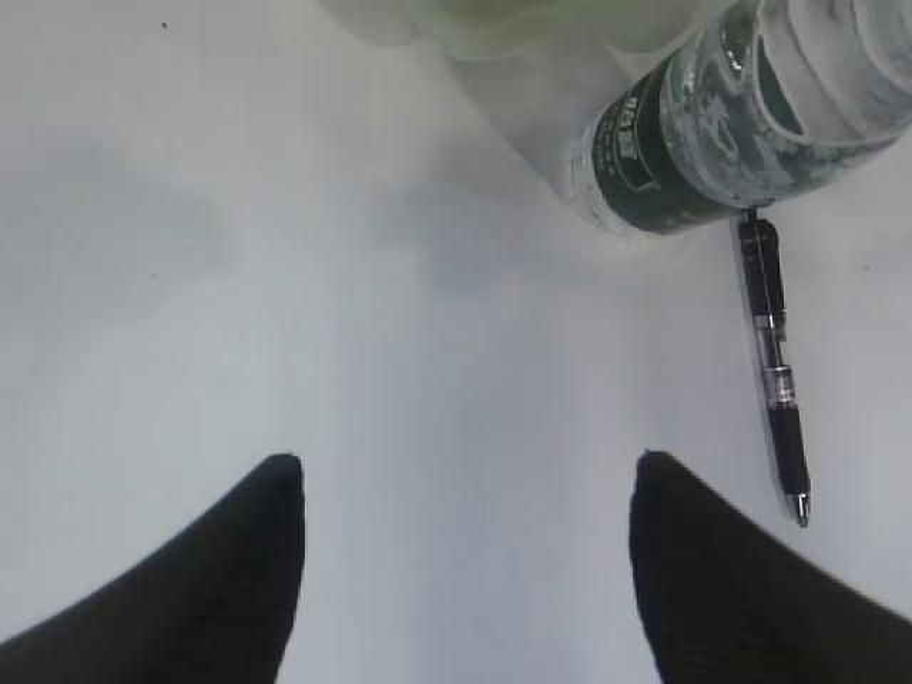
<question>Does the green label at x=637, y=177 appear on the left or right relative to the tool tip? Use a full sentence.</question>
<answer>Relative to the gripper, the green label at x=637, y=177 is on the right.</answer>
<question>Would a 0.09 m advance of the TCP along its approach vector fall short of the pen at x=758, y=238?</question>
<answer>Yes</answer>
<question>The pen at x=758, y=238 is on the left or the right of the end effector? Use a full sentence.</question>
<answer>To grasp the pen at x=758, y=238, the jaws have to slide right.</answer>
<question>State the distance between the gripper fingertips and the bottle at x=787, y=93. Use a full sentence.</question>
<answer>The straight-line distance between the gripper tips and the bottle at x=787, y=93 is 4.9 in.</answer>
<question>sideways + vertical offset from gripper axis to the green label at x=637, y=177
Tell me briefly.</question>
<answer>Move the gripper 2.3 in right and 1.3 in up.</answer>
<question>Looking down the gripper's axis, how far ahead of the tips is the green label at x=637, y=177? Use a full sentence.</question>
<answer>The fingertips would draw even with the green label at x=637, y=177 after a forward move of 5.3 in.</answer>
